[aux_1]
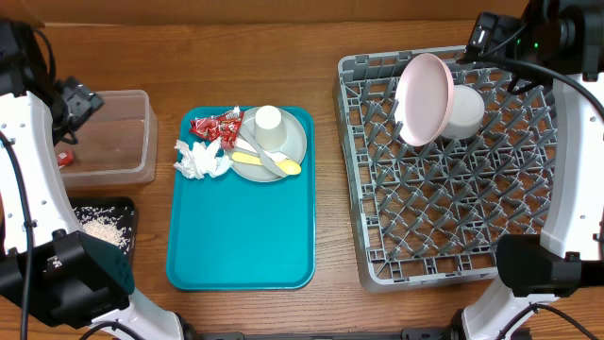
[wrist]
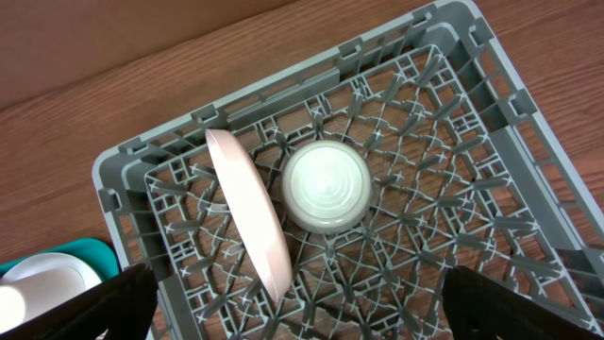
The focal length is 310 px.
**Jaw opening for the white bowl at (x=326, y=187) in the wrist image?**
4.0 inches

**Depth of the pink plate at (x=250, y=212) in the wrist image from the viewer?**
9.3 inches

